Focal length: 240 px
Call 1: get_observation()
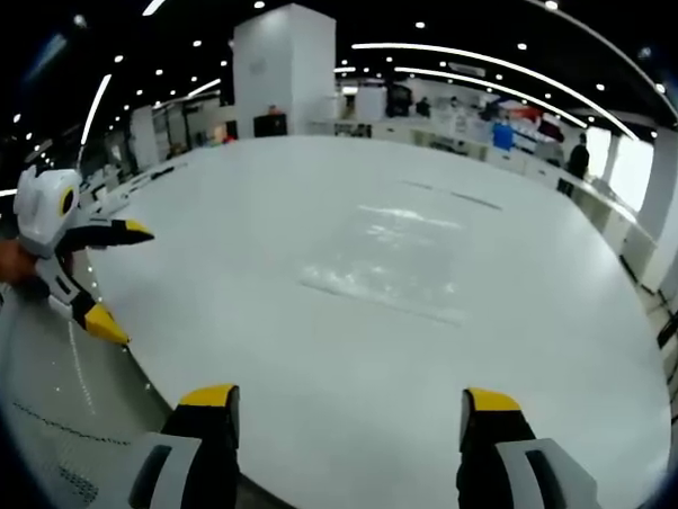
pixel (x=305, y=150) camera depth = 84.4 centimeters.
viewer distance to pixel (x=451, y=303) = 22.3 centimeters.
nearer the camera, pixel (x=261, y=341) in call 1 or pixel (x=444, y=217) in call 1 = Pixel (x=261, y=341) in call 1.
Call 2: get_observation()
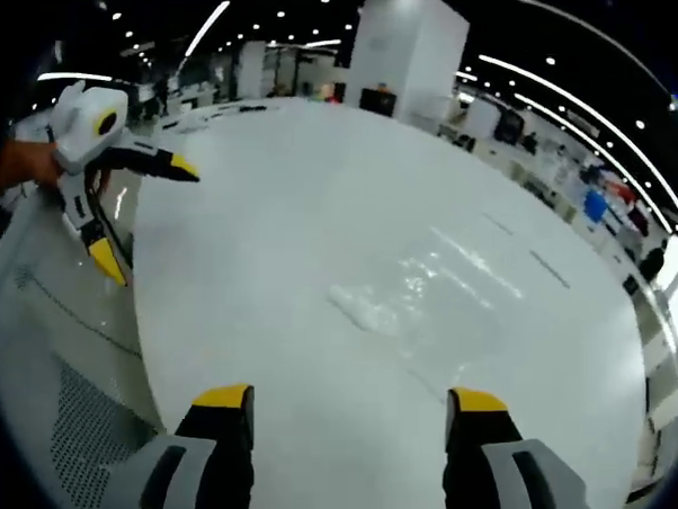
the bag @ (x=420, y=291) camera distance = 23.7 centimeters.
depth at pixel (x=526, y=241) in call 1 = 33.1 centimeters.
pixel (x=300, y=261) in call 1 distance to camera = 28.1 centimeters.
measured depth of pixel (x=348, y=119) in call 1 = 219.4 centimeters.
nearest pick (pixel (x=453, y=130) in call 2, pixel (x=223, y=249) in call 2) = Pixel (x=223, y=249) in call 2.
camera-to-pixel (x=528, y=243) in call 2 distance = 37.8 centimeters.
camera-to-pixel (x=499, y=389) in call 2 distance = 15.9 centimeters.
